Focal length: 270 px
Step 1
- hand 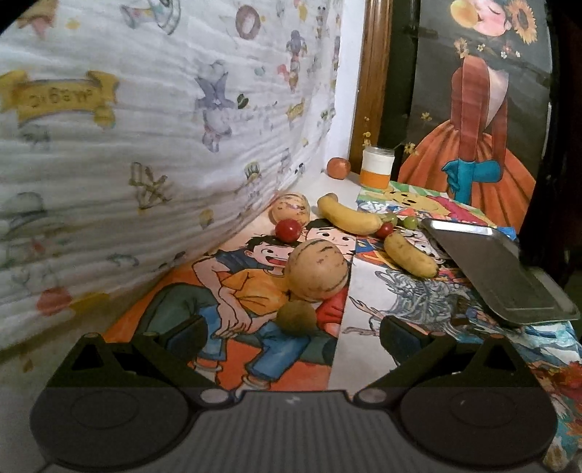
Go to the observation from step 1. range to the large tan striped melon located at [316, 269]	20.9cm
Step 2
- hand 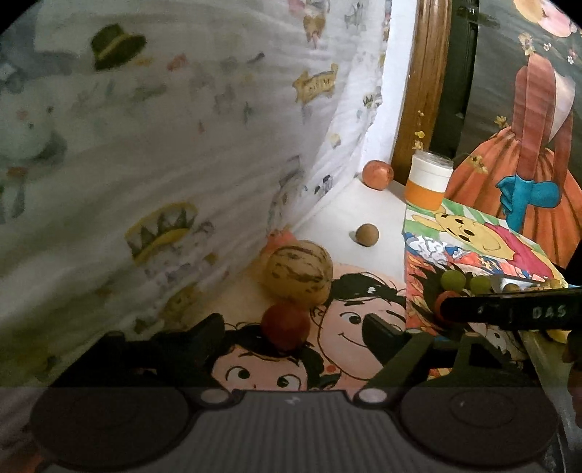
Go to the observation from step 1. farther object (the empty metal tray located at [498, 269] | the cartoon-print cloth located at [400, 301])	the empty metal tray
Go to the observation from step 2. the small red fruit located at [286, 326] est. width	3.1cm
